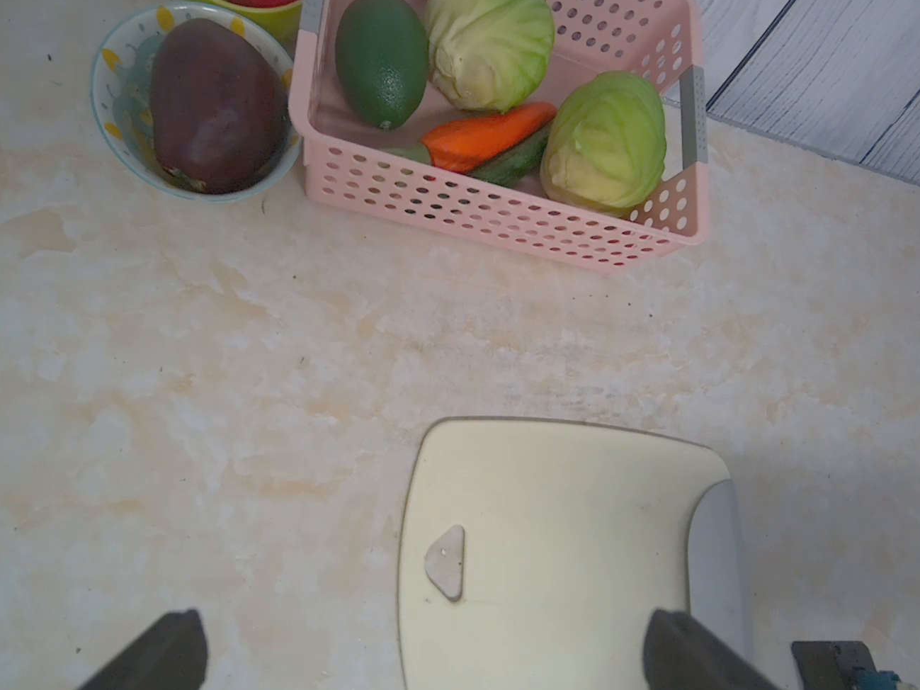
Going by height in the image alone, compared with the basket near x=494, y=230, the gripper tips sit lower.
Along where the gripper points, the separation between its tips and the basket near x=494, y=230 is 284 mm.
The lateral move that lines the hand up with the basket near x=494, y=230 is 67 mm right.
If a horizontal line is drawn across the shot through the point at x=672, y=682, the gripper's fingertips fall above it.
